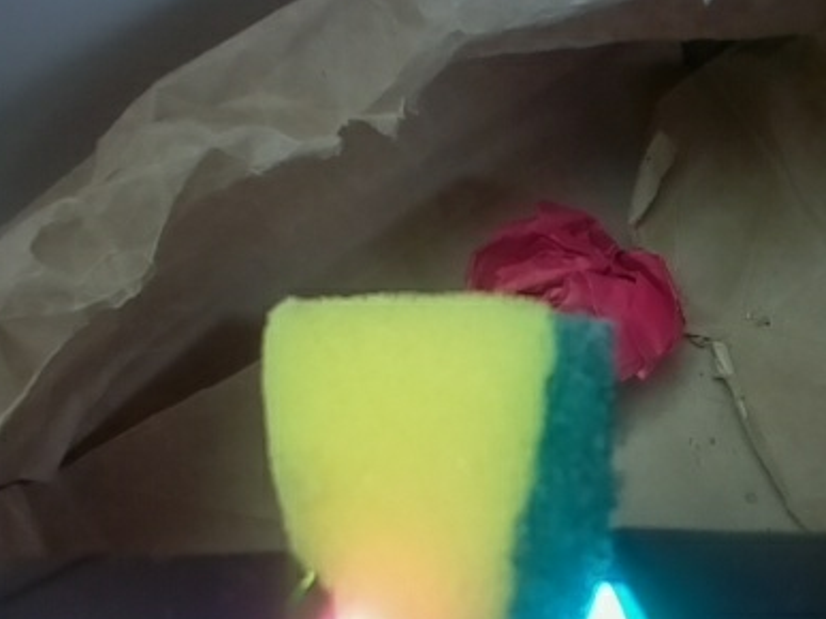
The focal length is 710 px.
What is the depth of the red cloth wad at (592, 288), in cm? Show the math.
Actual span ~ 6.1 cm
Endpoints: (500, 232), (678, 341)
Span in the image = sqrt((678 - 500)**2 + (341 - 232)**2) = 209 px
Distance from the camera = focal length * actual span / span in the image = 710 * 6.1 / 209 = 20.7 cm
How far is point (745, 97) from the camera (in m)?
0.236
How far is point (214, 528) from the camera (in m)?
0.228
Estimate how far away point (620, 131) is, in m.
0.246
